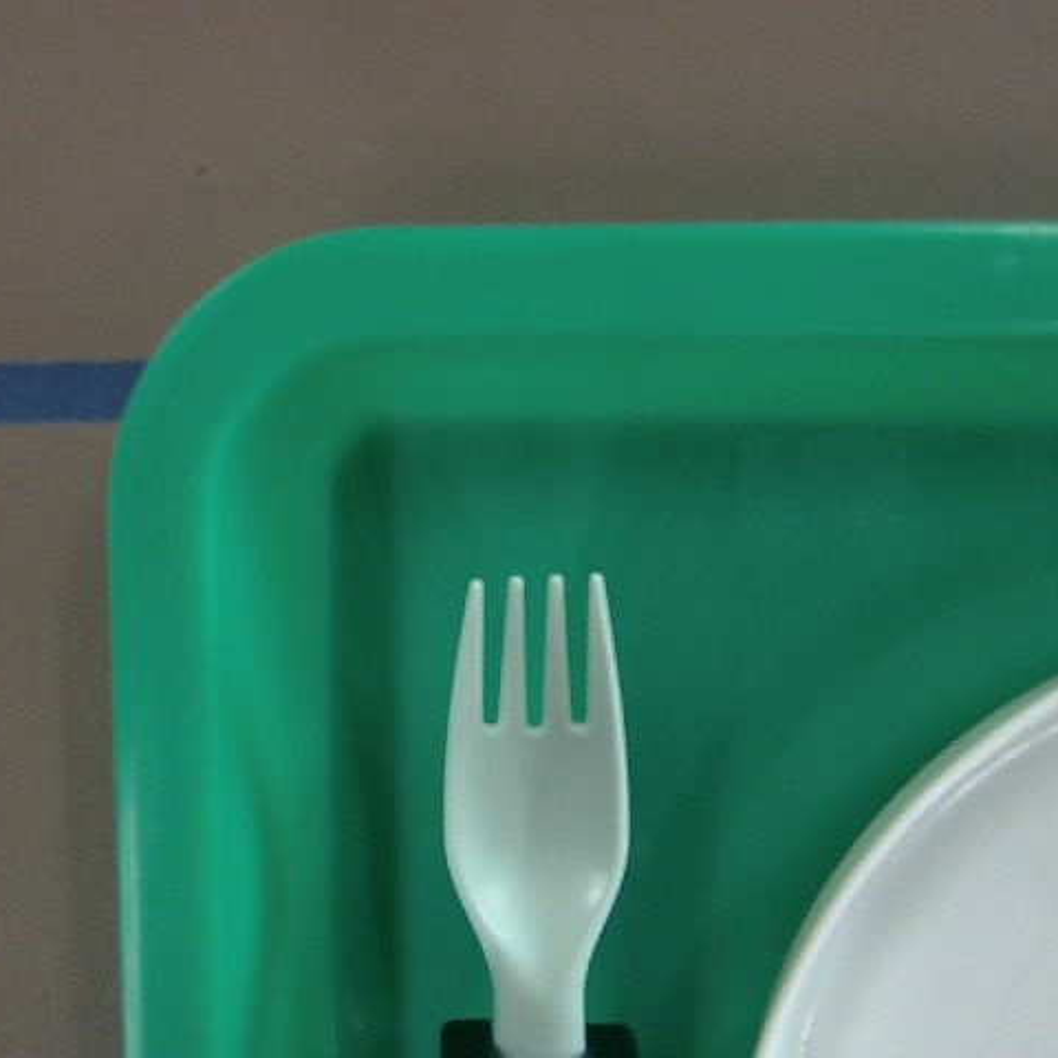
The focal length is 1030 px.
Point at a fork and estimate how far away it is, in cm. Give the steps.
Location: (536, 818)
Endpoints: (444, 815), (629, 815)
Apparent size = 629 - 444 = 185 px
Actual size: about 2.7 cm
Depth = focal length * actual size / apparent size = 1030 * 2.7 / 185 = 15.0 cm
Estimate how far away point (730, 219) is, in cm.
17.4
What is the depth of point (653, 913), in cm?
18.1
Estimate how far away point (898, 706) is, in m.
0.177
